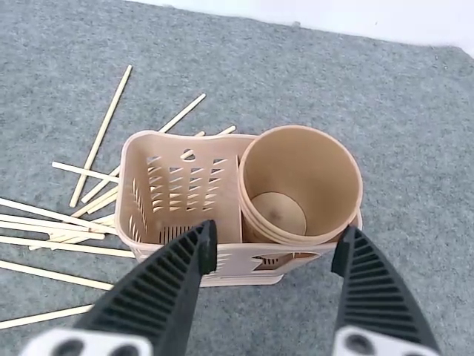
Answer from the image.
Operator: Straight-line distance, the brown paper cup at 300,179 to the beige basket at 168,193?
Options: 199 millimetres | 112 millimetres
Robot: 112 millimetres
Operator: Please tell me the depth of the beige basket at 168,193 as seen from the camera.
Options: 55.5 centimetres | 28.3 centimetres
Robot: 28.3 centimetres
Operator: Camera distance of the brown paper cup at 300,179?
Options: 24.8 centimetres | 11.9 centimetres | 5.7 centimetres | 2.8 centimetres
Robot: 24.8 centimetres
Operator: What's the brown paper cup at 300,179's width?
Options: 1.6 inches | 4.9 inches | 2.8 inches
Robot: 2.8 inches
